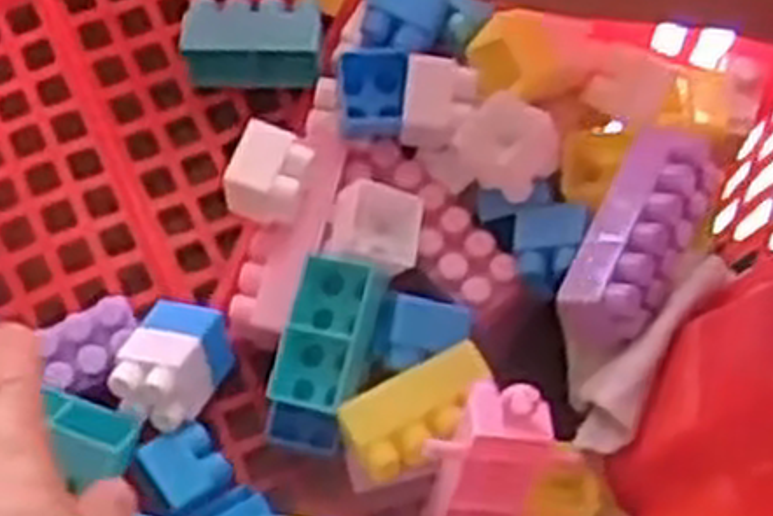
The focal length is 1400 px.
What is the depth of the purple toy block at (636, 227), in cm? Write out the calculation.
Endpoints: (692, 134), (585, 347)
Real size ≈ 7.3 cm
Size in pixels = √((692 − 585)² + (347 − 134)²) = 238 px
Depth = focal length × real size ÷ size in pixels = 1400 × 7.3 ÷ 238 = 42.9 cm
